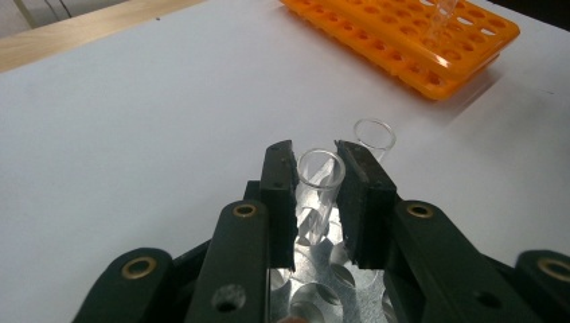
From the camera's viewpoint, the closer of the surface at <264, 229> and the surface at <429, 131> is the surface at <264, 229>.
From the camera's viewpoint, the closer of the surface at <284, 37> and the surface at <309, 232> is the surface at <309, 232>.
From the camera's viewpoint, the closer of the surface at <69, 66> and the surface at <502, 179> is the surface at <502, 179>.
